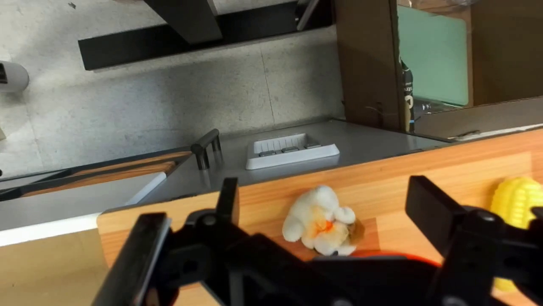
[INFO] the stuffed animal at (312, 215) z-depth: 21 centimetres
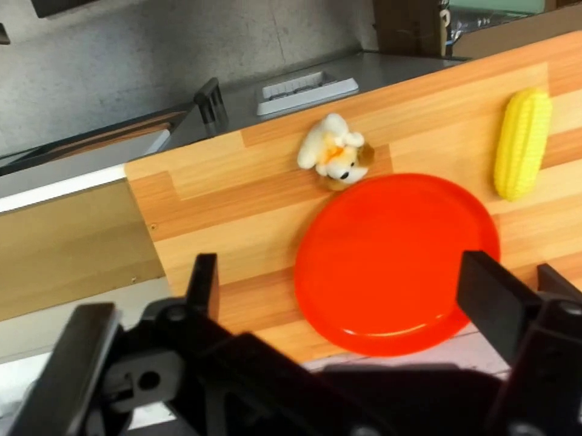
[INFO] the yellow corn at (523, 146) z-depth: 35 centimetres
